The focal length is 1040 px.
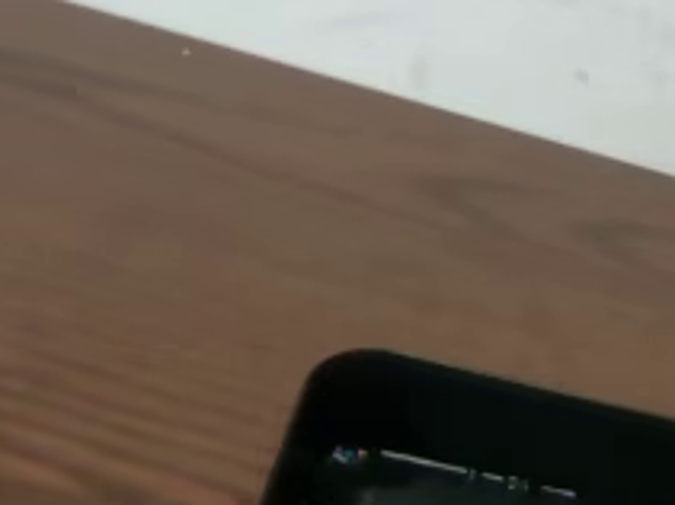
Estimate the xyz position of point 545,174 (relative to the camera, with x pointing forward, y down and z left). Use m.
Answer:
(0.562, -0.043, -0.113)

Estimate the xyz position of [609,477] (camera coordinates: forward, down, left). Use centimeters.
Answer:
(33.1, 7.4, -8.9)

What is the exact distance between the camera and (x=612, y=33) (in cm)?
55.9

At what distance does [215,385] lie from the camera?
374 mm

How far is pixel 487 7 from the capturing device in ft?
1.869

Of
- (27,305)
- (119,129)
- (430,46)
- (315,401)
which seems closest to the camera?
(315,401)

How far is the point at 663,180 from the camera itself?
58.5 centimetres

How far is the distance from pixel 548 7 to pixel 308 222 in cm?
19.2

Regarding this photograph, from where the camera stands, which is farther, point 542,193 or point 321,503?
point 542,193

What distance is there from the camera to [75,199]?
1.510 ft

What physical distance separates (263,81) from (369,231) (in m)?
0.148

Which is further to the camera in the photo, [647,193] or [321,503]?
[647,193]

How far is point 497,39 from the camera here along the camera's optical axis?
577mm

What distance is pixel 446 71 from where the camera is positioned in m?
0.594

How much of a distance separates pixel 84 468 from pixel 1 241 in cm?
12.6

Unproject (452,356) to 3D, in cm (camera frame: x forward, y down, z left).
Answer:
(40.8, 4.1, -4.5)

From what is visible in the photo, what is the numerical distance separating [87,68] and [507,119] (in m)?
0.219

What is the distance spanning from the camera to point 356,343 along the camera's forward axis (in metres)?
0.406

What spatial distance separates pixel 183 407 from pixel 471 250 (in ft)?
0.556

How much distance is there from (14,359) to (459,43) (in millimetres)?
311

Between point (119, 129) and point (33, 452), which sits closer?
point (33, 452)

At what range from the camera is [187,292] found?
1.371 feet

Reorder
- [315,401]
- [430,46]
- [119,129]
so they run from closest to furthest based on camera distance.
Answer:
[315,401], [119,129], [430,46]
